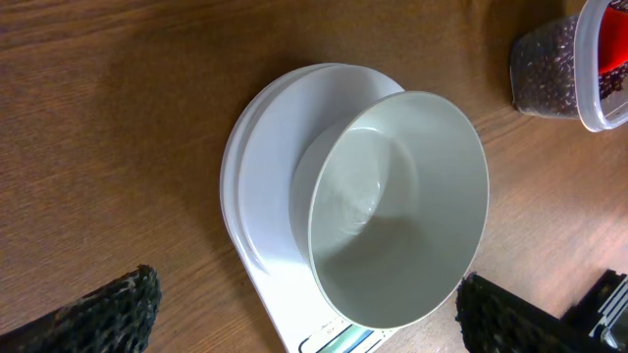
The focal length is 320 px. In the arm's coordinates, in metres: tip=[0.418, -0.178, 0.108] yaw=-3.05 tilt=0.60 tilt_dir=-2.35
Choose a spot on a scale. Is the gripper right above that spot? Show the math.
Scale: pixel (261, 176)
Where the gripper would land: (238, 227)
Offset right in the picture ≈ 0.012 m
Offset up in the picture ≈ 0.027 m
Picture right, in the arm's axes = (cos(yaw), sin(yaw)) = (cos(-3.05), sin(-3.05)) = (-0.996, -0.091)
Picture up, in the arm's axes = (-sin(yaw), cos(yaw)) = (0.091, -0.996)
Move = offset right × picture right + offset up × picture up = 0.012 × (-0.996, -0.091) + 0.027 × (0.091, -0.996) = (-0.009, -0.028) m
New position = tip + move = (0.418, -0.178) + (-0.009, -0.028) = (0.409, -0.206) m
Length of the move = √((-0.009)² + (-0.028)²) = 0.029 m
Lined up (within 0.02 m)? 0.029 ≥ 0.02, so no
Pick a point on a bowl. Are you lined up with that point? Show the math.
Bowl: pixel (393, 226)
Where the gripper would land: (238, 227)
Offset right in the picture ≈ 0.102 m
Offset up in the picture ≈ -0.007 m
Picture right, in the arm's axes = (cos(yaw), sin(yaw)) = (cos(-3.05), sin(-3.05)) = (-0.996, -0.091)
Picture up, in the arm's axes = (-sin(yaw), cos(yaw)) = (0.091, -0.996)
Move = offset right × picture right + offset up × picture up = 0.102 × (-0.996, -0.091) + (-0.007) × (0.091, -0.996) = (-0.102, -0.002) m
New position = tip + move = (0.418, -0.178) + (-0.102, -0.002) = (0.316, -0.180) m
Length of the move = √((-0.102)² + (-0.002)²) = 0.102 m
Lined up (within 0.02 m)? 0.102 ≥ 0.02, so no
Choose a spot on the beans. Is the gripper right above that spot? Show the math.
Beans: pixel (545, 68)
Where the gripper would land: (238, 227)
Offset right in the picture ≈ 0.278 m
Offset up in the picture ≈ 0.119 m
Picture right, in the arm's axes = (cos(yaw), sin(yaw)) = (cos(-3.05), sin(-3.05)) = (-0.996, -0.091)
Picture up, in the arm's axes = (-sin(yaw), cos(yaw)) = (0.091, -0.996)
Move = offset right × picture right + offset up × picture up = 0.278 × (-0.996, -0.091) + 0.119 × (0.091, -0.996) = (-0.266, -0.144) m
New position = tip + move = (0.418, -0.178) + (-0.266, -0.144) = (0.152, -0.322) m
Length of the move = √((-0.266)² + (-0.144)²) = 0.302 m
Lined up (within 0.02 m)? 0.302 ≥ 0.02, so no
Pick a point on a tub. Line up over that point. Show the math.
Tub: pixel (589, 98)
Where the gripper would land: (238, 227)
Offset right in the picture ≈ 0.281 m
Offset up in the picture ≈ 0.088 m
Picture right, in the arm's axes = (cos(yaw), sin(yaw)) = (cos(-3.05), sin(-3.05)) = (-0.996, -0.091)
Picture up, in the arm's axes = (-sin(yaw), cos(yaw)) = (0.091, -0.996)
Move = offset right × picture right + offset up × picture up = 0.281 × (-0.996, -0.091) + 0.088 × (0.091, -0.996) = (-0.272, -0.113) m
New position = tip + move = (0.418, -0.178) + (-0.272, -0.113) = (0.146, -0.291) m
Length of the move = √((-0.272)² + (-0.113)²) = 0.295 m
Lined up before the move (within 0.02 m)? 0.295 ≥ 0.02, so no
